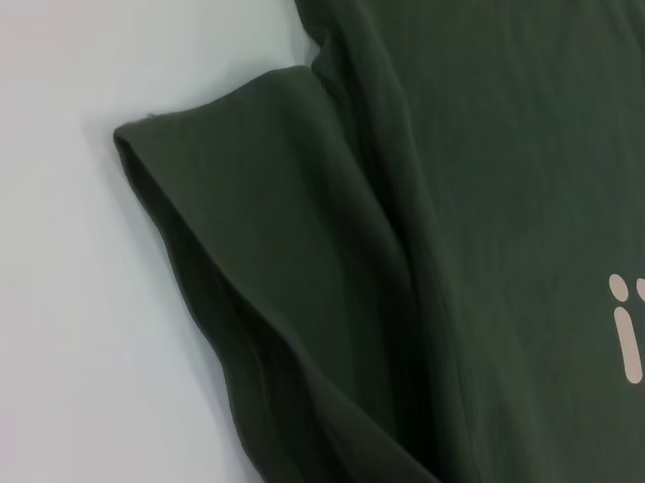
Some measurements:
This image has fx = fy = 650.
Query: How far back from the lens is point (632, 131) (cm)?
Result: about 36.4 cm
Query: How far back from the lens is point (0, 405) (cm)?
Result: about 15.4 cm
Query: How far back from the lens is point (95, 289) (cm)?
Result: about 17.6 cm
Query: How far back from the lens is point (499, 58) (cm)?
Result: about 31.5 cm
